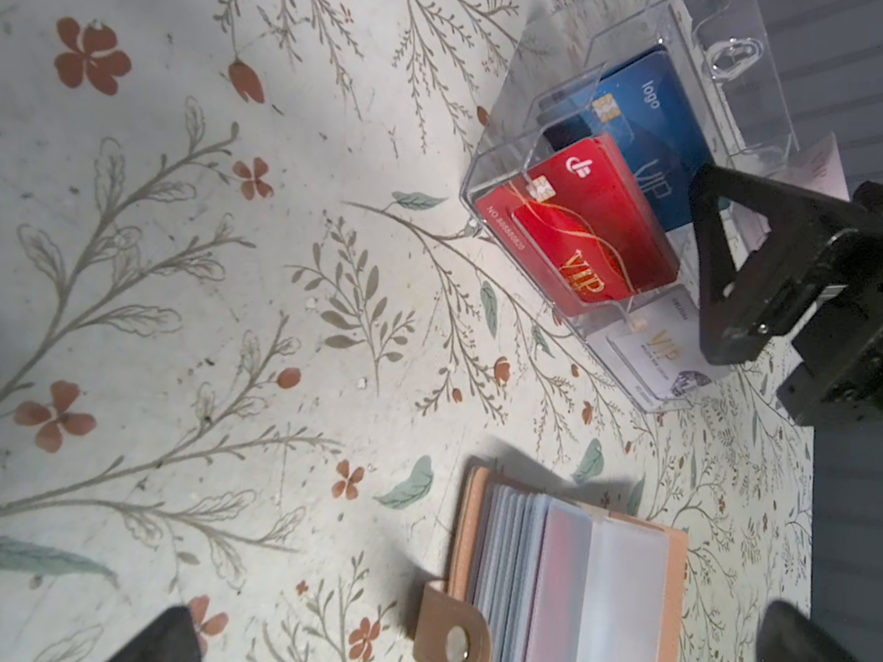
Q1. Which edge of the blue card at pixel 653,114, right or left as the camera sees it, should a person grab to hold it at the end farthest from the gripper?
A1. Right

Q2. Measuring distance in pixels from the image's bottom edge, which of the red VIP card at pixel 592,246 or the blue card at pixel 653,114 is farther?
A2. The blue card

